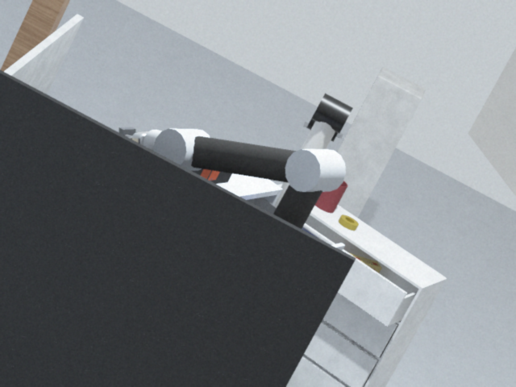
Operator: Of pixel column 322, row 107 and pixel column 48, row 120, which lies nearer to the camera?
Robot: pixel column 48, row 120
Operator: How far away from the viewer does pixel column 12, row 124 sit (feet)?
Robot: 15.2 feet
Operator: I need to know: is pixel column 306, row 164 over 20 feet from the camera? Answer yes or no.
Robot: no
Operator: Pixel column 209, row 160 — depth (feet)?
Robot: 15.6 feet
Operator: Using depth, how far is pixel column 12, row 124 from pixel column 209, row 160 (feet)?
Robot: 1.5 feet
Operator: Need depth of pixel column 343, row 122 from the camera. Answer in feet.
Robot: 17.6 feet
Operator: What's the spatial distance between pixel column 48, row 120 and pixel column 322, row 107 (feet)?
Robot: 3.2 feet
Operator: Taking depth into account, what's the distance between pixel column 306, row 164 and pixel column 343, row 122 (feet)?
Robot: 2.4 feet
